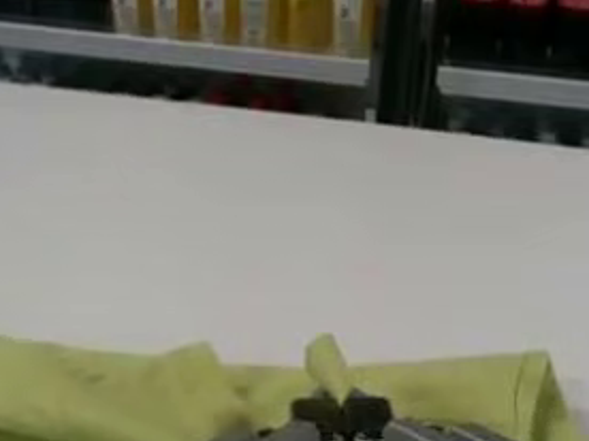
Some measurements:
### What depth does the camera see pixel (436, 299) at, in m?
About 0.370 m.

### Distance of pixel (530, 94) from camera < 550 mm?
No.

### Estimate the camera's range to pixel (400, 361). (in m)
About 0.322 m.

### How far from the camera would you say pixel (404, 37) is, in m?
About 0.980 m.

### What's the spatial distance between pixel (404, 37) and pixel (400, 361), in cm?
About 73.7 cm.

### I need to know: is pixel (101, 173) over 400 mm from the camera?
Yes.

